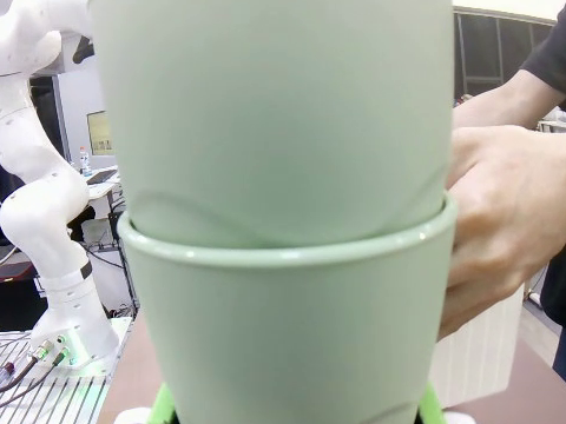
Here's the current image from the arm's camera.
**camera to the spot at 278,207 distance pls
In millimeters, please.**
63mm

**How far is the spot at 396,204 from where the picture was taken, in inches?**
2.6in

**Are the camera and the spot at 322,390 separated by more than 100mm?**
no

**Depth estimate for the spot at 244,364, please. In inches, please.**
2.8in

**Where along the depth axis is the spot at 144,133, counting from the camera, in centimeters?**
6.5cm

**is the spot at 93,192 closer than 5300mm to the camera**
yes

